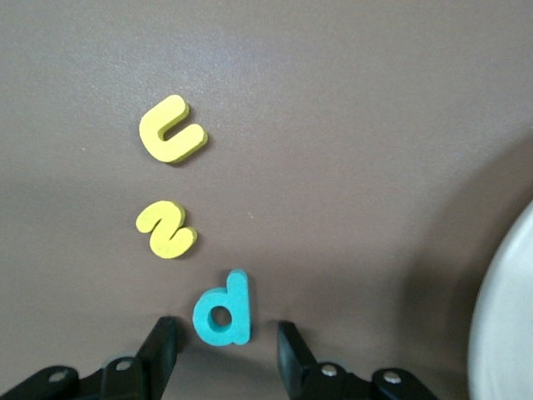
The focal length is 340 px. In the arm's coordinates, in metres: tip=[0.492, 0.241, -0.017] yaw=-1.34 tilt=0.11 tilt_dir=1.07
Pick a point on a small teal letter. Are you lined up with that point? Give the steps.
Small teal letter: pixel (231, 298)
Going straight down, the gripper lands at: (230, 337)
Offset right in the image ≈ 0.004 m
Offset up in the image ≈ 0.025 m
Image right, in the arm's axes = (cos(yaw), sin(yaw)) = (cos(-1.34), sin(-1.34)) = (0.229, -0.973)
Image up, in the arm's axes = (-sin(yaw), cos(yaw)) = (0.973, 0.229)
Move = offset right × image right + offset up × image up = 0.004 × (0.229, -0.973) + 0.025 × (0.973, 0.229) = (0.025, 0.002) m
New position = tip + move = (0.492, 0.241) + (0.025, 0.002) = (0.517, 0.243) m
Length of the move = √(0.025² + 0.002²) = 0.025 m
Lined up (within 0.02 m)? 0.025 ≥ 0.02, so no
